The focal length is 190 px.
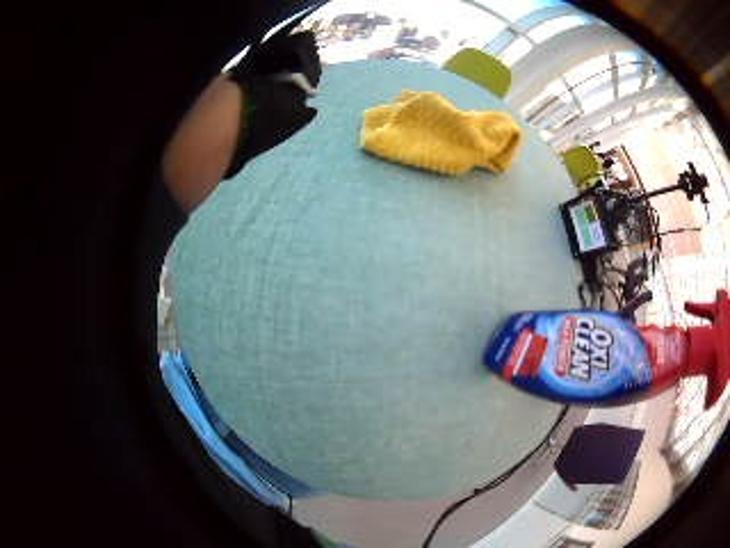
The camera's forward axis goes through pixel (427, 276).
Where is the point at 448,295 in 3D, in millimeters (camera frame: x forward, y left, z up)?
(173, -19, -18)

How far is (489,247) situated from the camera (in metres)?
0.207

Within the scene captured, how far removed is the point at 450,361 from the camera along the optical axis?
6.28 inches

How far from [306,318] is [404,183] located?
0.519 feet

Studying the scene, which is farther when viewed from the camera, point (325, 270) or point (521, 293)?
point (521, 293)

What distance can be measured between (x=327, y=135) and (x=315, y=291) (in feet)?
0.585

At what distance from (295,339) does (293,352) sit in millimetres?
12

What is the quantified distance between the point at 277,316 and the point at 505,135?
0.930 feet

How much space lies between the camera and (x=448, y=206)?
0.196 meters

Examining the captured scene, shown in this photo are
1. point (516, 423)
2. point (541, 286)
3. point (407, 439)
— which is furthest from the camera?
point (541, 286)

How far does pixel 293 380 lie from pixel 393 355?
0.088m

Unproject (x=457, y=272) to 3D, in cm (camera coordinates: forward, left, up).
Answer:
(18.2, -2.9, 0.3)

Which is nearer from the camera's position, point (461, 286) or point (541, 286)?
point (461, 286)

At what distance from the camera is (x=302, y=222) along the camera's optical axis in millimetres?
133

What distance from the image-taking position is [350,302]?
138 millimetres

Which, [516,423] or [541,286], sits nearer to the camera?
[516,423]

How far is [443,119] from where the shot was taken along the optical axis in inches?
5.66

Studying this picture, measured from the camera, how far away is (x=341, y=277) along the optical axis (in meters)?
0.139

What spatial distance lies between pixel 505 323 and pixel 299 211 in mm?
230

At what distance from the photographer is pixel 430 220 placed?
182 millimetres

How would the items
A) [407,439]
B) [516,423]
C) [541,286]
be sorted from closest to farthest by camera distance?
[407,439] < [516,423] < [541,286]

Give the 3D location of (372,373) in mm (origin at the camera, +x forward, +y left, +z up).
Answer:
(134, 44, -78)

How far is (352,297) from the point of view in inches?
5.49
